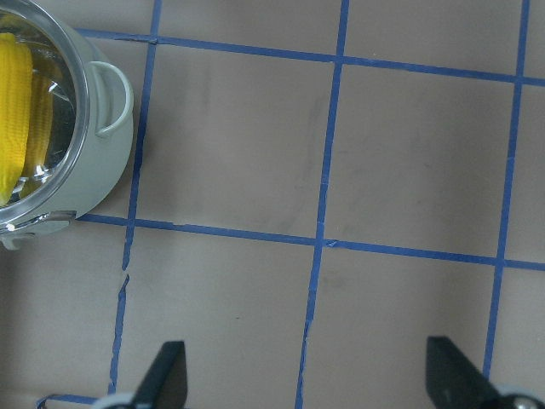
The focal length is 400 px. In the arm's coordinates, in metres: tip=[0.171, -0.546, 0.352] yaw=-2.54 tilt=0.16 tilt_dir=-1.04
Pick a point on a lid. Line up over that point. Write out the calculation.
Lid: at (43, 125)
Going straight down, the gripper lands at: (283, 267)
Gap right in the image ≈ -0.280 m
Gap up in the image ≈ 0.177 m
Image right, in the arm's axes = (cos(yaw), sin(yaw)) = (cos(-2.54), sin(-2.54)) = (-0.824, -0.566)
Image up, in the arm's axes = (-sin(yaw), cos(yaw)) = (0.566, -0.824)
Move = gap right · image right + gap up · image up = -0.280 · (-0.824, -0.566) + 0.177 · (0.566, -0.824) = (0.331, 0.013) m
Goal = tip + move = (0.171, -0.546) + (0.331, 0.013) = (0.502, -0.533) m
Distance to move = √(0.331² + 0.013²) = 0.331 m
Lined up before the move (within 0.02 m)? 0.331 ≥ 0.02, so no
